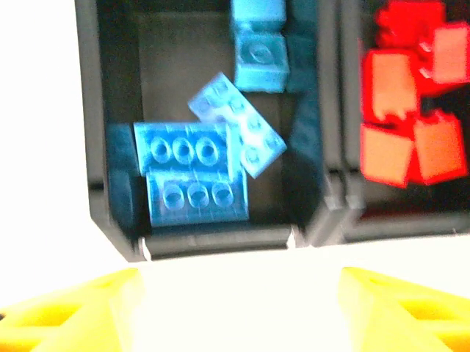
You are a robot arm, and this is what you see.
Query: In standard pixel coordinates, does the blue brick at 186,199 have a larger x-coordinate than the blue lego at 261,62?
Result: no
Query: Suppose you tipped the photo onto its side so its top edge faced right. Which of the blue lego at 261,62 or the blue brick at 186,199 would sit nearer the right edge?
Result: the blue lego
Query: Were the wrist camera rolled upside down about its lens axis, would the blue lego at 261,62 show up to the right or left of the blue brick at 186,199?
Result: left
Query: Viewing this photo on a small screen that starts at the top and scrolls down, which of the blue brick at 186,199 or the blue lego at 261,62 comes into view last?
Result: the blue brick
